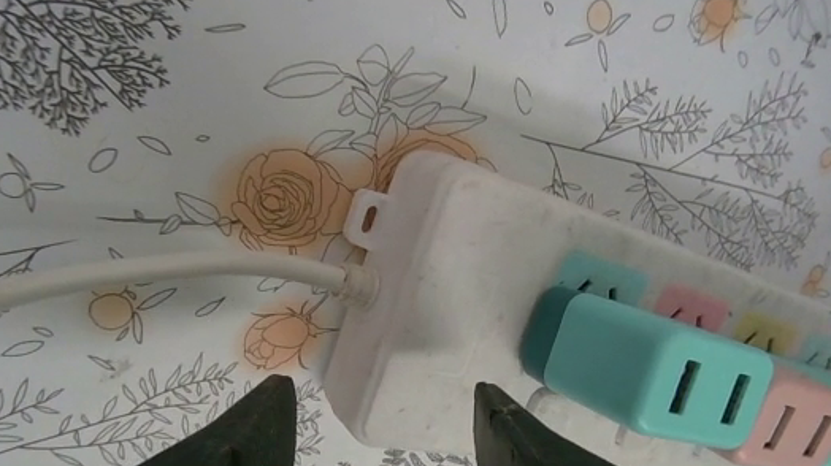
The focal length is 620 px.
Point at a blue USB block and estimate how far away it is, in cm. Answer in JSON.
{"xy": [671, 379], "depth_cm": 13.8}
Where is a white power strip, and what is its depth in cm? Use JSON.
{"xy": [467, 244], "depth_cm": 15.7}
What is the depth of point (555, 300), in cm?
16.8
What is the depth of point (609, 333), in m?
0.149
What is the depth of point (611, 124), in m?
0.198
